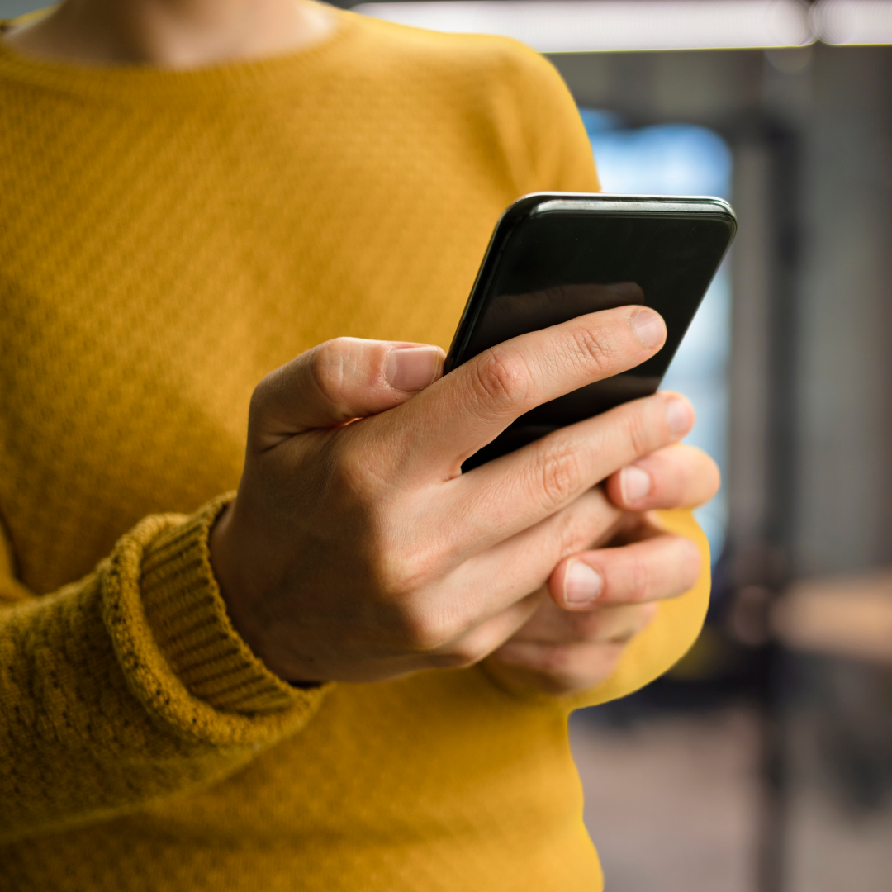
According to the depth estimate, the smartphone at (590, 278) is fourteen inches from the camera.
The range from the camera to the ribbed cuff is fourteen inches.
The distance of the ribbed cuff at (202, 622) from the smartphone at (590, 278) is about six inches.
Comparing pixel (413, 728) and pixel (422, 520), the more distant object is pixel (413, 728).
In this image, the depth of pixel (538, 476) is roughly thirteen inches.
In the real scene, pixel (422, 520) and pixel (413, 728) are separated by six inches, point to point.
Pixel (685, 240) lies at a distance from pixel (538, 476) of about three inches.
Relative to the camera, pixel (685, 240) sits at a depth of fourteen inches.
